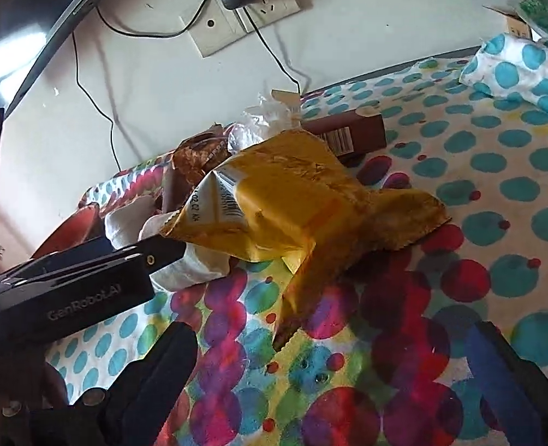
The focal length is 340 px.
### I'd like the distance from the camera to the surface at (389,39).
Maybe 382 millimetres.

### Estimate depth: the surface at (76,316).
I'd estimate 116 millimetres.

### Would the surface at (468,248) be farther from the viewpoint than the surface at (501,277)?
yes

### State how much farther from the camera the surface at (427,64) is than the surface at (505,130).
145 millimetres farther.

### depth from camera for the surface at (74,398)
I'd say 215 millimetres.

